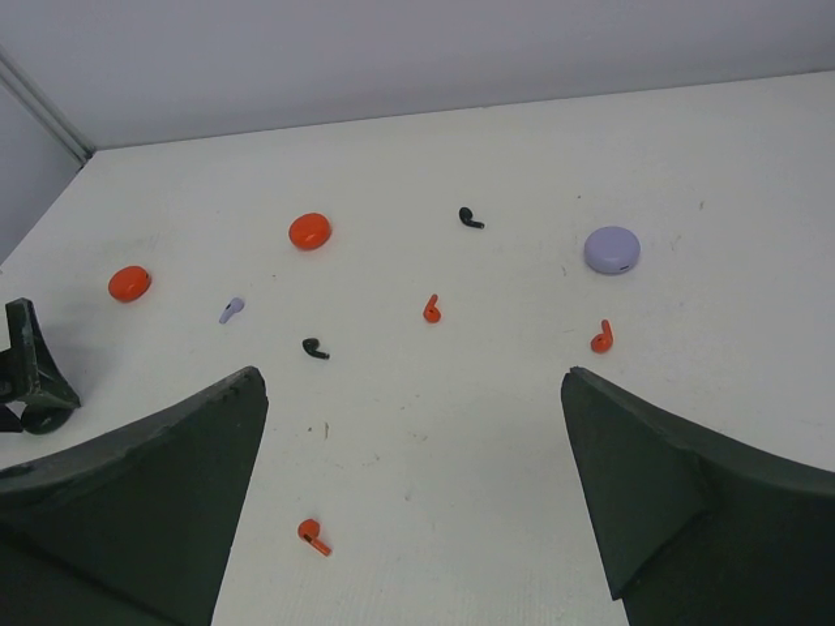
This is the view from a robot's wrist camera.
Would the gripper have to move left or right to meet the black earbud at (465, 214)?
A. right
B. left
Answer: A
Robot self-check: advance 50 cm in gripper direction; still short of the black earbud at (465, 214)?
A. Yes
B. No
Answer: B
